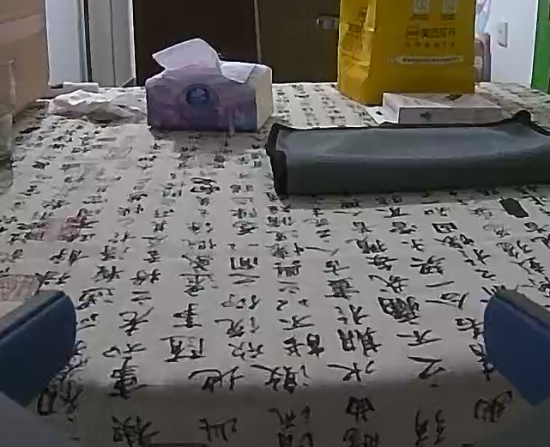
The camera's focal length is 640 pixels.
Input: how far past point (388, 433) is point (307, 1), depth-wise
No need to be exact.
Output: 122 cm
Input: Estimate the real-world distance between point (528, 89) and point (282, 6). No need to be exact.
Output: 75 cm
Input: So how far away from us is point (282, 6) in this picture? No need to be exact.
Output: 152 cm
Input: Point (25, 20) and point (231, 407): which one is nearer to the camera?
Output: point (231, 407)
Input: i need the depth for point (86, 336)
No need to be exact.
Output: 32 cm
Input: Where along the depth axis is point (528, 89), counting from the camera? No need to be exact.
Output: 97 cm
